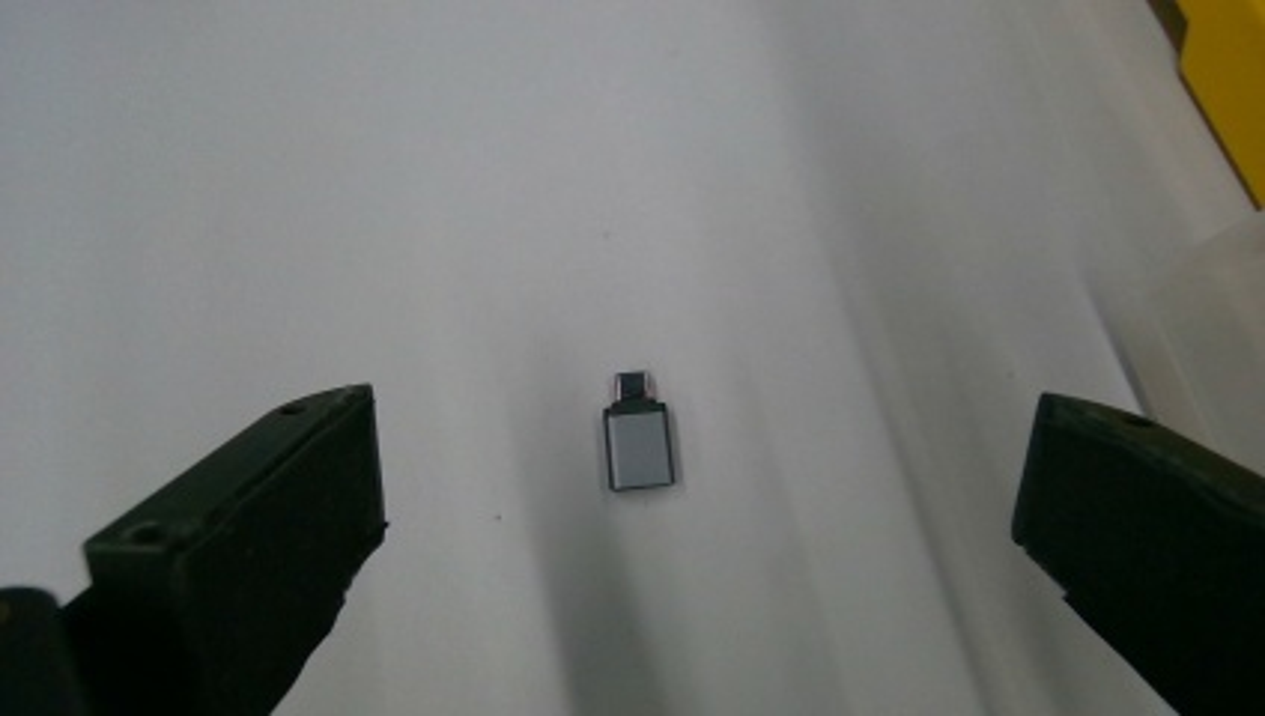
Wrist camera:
the small dark adapter @ (633,419) width (real) = 0.013m.
lens-to-small dark adapter @ (633,419) distance = 0.146m.
real length of the small dark adapter @ (633,419) = 0.026m.
